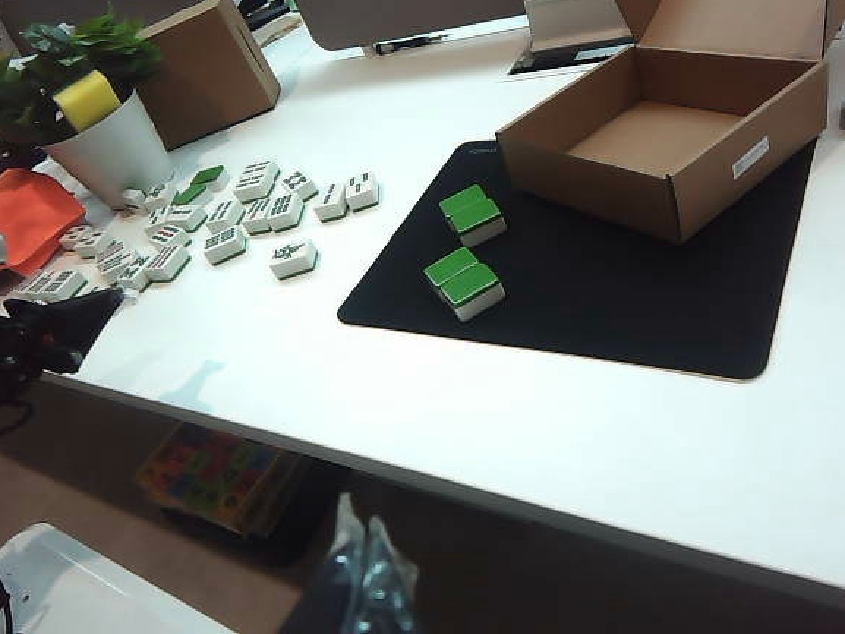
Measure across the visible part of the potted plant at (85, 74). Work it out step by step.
Physical size ≈ 22.7 cm
Edge pixels: (50, 154), (112, 16)
Apparent size = √((112 − 50)² + (154 − 16)²) = 151 px
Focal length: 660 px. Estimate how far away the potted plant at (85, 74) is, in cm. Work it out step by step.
Depth = focal length × physical size / apparent size = 660 × 22.7 / 151 = 99.2 cm
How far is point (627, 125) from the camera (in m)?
0.68
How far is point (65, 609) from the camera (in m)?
0.51
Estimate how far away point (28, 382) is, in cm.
50.7
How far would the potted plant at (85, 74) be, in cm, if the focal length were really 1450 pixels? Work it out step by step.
Depth = focal length × physical size / apparent size = 1450 × 22.7 / 151 = 218.0 cm
